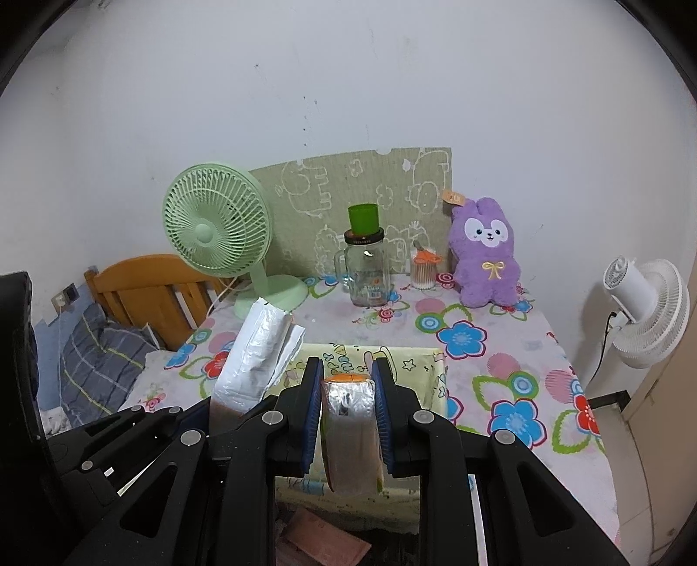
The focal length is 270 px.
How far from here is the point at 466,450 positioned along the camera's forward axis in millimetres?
67

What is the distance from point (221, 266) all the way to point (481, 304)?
0.476m

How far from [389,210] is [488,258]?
0.235 metres

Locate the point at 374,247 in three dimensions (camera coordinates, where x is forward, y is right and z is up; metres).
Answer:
(0.460, 0.049, 0.089)

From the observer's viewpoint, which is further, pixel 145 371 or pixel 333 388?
pixel 145 371

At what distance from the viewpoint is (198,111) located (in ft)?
1.554

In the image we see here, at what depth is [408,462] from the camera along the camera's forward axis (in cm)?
6.4

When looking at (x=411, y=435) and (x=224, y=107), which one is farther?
(x=224, y=107)

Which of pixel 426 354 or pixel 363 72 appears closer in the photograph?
pixel 426 354

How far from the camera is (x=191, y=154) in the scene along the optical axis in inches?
21.23

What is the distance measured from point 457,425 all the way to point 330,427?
23.9 cm

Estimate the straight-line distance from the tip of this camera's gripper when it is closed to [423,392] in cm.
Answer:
18.2

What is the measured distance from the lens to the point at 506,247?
0.436 meters

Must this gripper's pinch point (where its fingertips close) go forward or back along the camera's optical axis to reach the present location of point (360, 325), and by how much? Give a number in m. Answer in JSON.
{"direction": "forward", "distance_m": 0.345}

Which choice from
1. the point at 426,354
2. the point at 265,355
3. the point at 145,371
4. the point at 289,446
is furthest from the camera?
the point at 145,371

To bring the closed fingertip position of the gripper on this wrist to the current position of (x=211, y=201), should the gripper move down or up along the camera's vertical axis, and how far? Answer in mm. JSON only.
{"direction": "up", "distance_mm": 188}

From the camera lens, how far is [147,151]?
0.538 meters

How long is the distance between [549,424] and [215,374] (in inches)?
19.81

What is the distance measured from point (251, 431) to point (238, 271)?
0.437 meters

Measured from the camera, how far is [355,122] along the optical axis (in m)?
0.464

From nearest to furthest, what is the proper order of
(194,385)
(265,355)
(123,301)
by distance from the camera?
1. (265,355)
2. (194,385)
3. (123,301)

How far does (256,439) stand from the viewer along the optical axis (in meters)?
0.068

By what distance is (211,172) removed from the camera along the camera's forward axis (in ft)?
1.135

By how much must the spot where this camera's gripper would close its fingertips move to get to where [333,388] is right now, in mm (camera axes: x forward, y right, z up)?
(-21, -6, -1)

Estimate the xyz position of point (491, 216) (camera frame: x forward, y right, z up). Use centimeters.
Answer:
(46.0, 28.7, 16.2)

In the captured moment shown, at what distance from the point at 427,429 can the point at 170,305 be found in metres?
0.977

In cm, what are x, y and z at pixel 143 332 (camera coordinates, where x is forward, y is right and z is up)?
(84.8, -81.2, -13.7)
